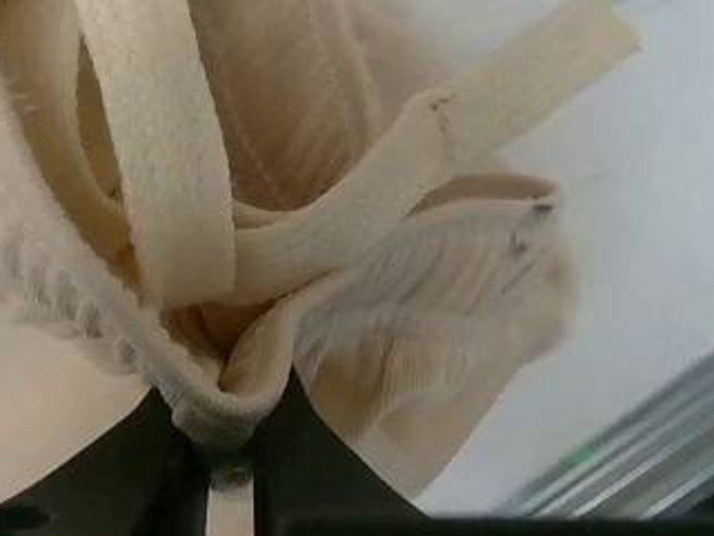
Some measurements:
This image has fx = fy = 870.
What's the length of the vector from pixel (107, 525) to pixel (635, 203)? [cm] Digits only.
24.5
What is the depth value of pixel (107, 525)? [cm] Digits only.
7.3
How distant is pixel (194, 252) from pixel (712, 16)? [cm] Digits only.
21.4
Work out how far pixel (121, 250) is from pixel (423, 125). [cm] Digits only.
4.7
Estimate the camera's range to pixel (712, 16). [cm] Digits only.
27.1
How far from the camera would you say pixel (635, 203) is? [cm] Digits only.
28.8
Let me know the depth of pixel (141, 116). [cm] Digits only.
10.4
